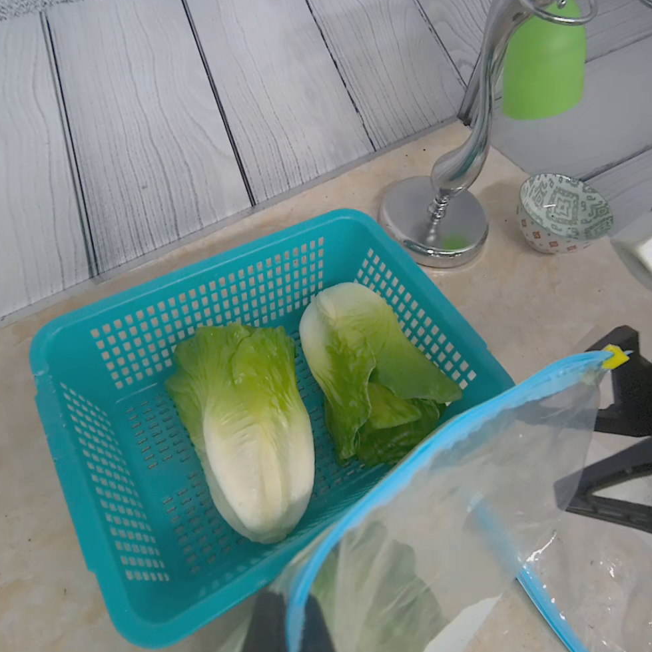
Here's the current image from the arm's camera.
Is the width of the patterned bowl above 200 mm?
nope

Tell me how far into the scene the teal basket sits, measured from the camera. Roughly is fine.
371 mm

